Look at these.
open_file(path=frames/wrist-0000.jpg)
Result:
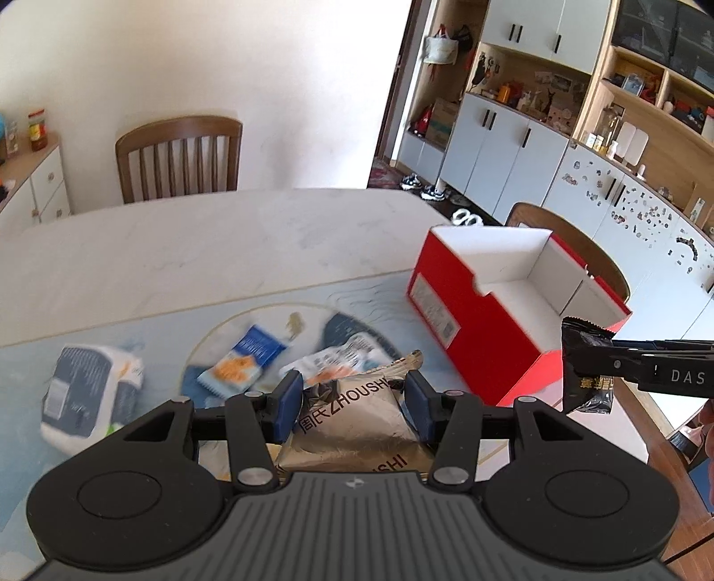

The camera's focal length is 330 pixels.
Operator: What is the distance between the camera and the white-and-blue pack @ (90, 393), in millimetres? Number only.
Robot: 215
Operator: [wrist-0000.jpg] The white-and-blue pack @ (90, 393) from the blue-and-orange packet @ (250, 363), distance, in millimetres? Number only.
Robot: 166
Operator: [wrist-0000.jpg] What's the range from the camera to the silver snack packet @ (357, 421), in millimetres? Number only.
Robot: 123
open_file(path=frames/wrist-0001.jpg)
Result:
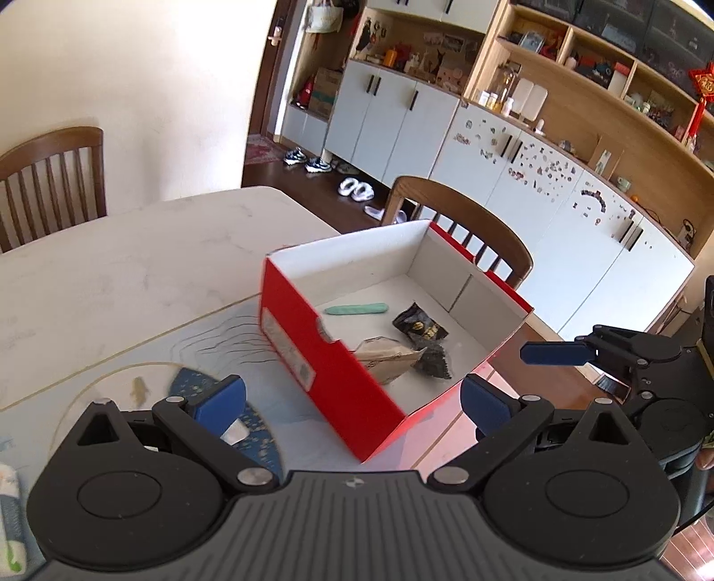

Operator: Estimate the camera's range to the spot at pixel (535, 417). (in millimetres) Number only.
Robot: 82
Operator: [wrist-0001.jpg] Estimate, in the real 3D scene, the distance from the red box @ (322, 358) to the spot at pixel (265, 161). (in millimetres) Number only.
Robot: 2670
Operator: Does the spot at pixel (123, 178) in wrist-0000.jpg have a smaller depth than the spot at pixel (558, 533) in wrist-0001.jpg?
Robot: no
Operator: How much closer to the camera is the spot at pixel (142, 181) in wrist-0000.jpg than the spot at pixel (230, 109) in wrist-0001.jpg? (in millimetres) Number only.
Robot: 154
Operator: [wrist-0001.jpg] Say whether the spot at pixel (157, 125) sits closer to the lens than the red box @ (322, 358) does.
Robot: no
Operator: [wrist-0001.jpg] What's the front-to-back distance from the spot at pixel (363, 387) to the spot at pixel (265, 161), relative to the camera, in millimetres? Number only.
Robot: 2315
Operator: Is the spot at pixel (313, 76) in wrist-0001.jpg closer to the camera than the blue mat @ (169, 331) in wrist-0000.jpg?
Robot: no
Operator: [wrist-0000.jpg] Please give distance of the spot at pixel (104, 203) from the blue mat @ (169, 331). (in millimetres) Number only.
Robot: 1053
